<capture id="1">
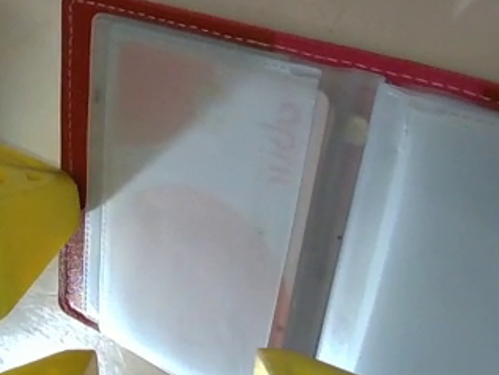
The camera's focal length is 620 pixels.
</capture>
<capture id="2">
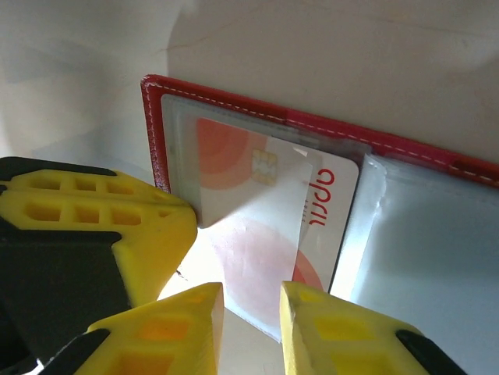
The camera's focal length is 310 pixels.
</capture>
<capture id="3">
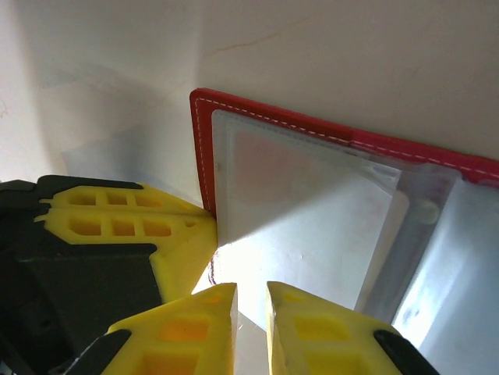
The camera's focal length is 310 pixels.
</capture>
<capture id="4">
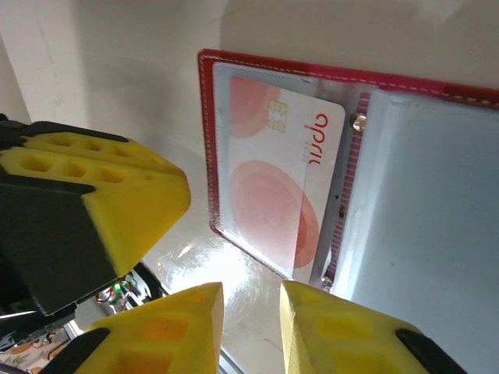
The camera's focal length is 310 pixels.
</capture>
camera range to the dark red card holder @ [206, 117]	0.153 m.
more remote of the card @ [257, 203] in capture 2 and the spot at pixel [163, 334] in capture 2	The card @ [257, 203] in capture 2.
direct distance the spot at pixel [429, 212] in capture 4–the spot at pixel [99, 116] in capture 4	0.271 m.
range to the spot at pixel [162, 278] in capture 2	0.111 m.
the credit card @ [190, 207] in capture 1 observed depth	0.151 m.
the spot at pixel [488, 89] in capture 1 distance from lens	0.117 m.
